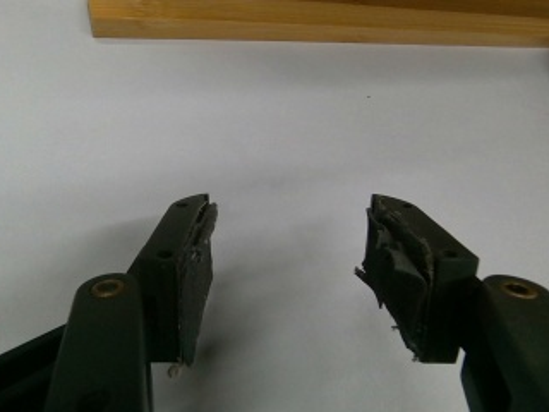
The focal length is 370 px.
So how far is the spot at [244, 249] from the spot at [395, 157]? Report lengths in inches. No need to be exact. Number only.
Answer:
4
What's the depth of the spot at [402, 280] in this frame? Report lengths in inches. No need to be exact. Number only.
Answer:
3
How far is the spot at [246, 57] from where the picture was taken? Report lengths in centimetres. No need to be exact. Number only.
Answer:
18
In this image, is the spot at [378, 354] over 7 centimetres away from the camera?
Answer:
Yes
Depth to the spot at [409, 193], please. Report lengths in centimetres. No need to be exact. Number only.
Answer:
17
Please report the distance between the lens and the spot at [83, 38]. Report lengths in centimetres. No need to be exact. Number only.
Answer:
16
